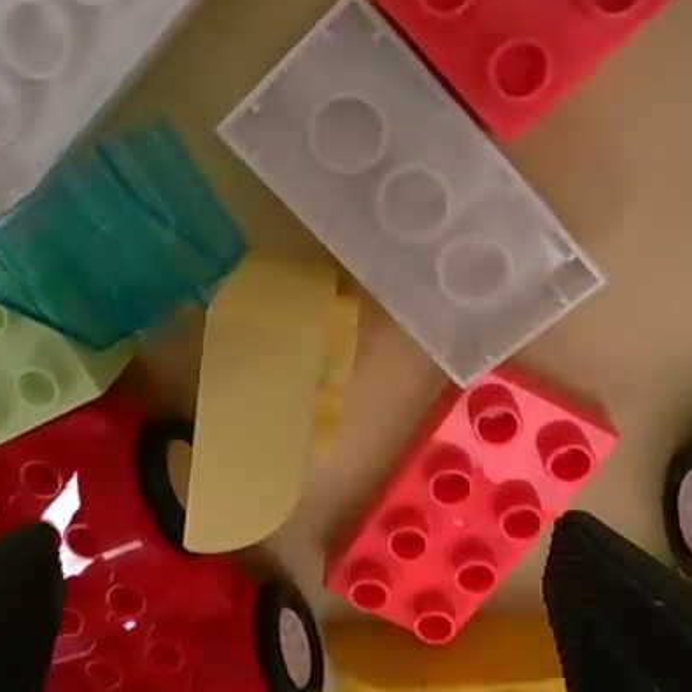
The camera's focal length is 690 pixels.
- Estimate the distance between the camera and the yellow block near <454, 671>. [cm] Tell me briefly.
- 15.0 centimeters, roughly.
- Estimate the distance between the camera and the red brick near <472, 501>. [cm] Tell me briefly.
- 13.9 centimeters, roughly.
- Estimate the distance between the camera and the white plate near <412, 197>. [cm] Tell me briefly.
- 11.7 centimeters, roughly.
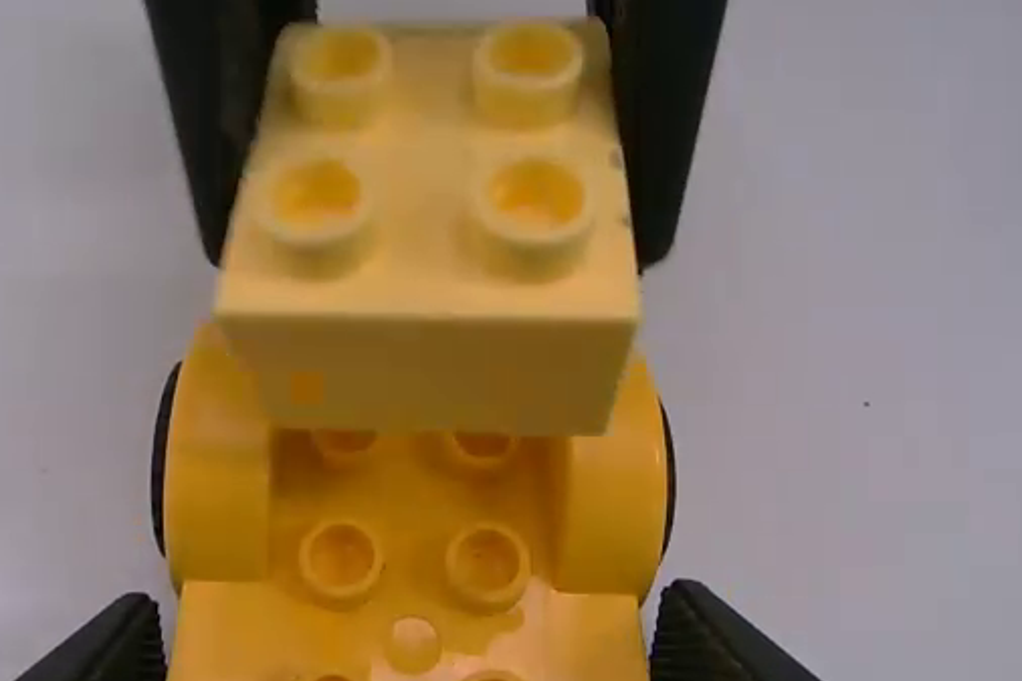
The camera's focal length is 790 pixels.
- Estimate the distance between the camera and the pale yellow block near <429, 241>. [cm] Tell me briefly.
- 6.3 centimeters, roughly.
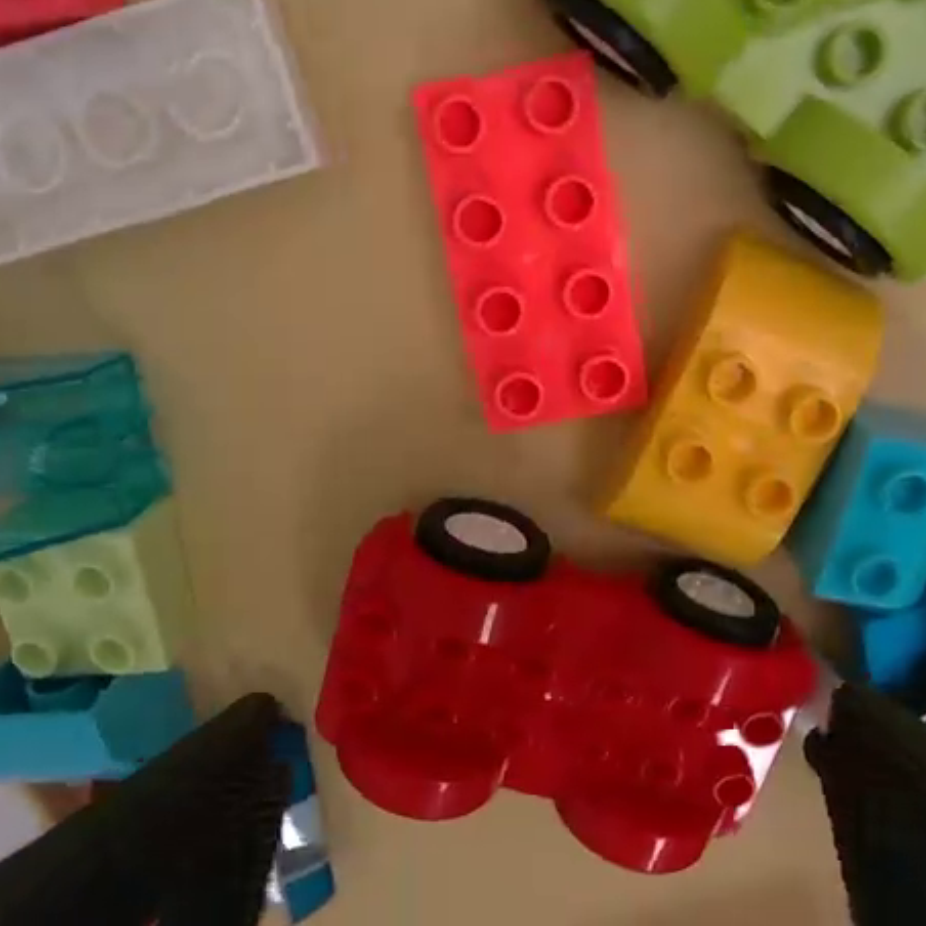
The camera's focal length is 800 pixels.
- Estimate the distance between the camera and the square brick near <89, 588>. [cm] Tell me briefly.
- 16.0 centimeters, roughly.
